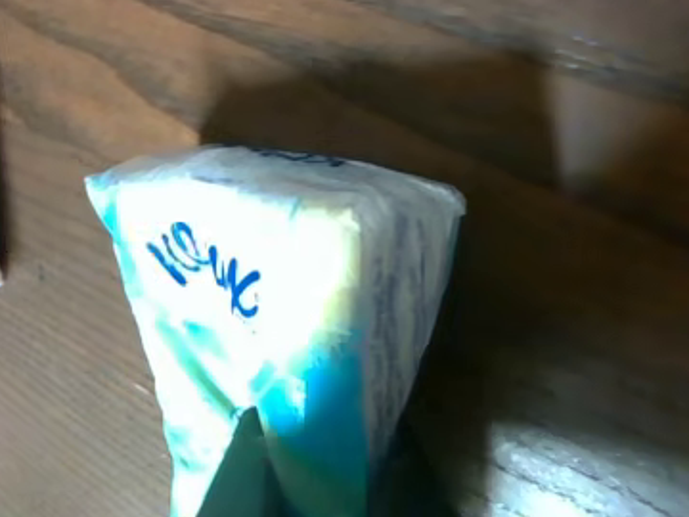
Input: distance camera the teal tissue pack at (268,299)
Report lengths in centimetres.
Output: 7.5 centimeters.
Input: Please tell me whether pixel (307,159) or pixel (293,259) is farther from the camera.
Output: Pixel (307,159).
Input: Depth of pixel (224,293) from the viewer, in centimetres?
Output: 8.1 centimeters.
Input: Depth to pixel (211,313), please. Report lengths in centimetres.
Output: 8.5 centimeters.
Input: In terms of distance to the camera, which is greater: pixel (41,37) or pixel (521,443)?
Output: Pixel (41,37).
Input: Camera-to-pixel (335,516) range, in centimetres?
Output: 7.6 centimeters.
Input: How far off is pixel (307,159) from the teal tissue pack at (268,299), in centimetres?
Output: 2.6 centimeters.
